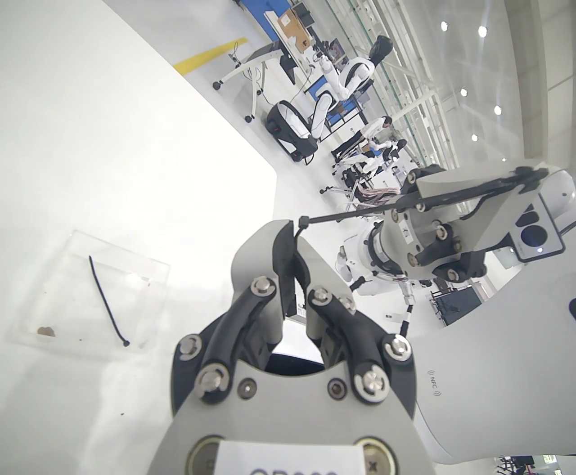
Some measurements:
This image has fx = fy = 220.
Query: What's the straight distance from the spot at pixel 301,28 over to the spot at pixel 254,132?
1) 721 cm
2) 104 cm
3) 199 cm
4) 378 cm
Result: 2
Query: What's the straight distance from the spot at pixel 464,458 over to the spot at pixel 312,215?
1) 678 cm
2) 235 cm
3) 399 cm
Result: 2
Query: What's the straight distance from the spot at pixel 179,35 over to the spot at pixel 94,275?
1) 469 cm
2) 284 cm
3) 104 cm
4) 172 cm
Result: 2
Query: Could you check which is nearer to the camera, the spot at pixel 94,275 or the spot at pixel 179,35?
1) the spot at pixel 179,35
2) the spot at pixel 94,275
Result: 2
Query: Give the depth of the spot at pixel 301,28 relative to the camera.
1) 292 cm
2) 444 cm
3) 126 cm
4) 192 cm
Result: 4
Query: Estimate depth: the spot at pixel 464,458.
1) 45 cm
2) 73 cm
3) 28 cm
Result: 3
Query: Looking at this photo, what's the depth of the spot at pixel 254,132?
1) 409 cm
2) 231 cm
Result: 2
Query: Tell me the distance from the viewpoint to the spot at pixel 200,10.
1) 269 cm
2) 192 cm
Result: 1
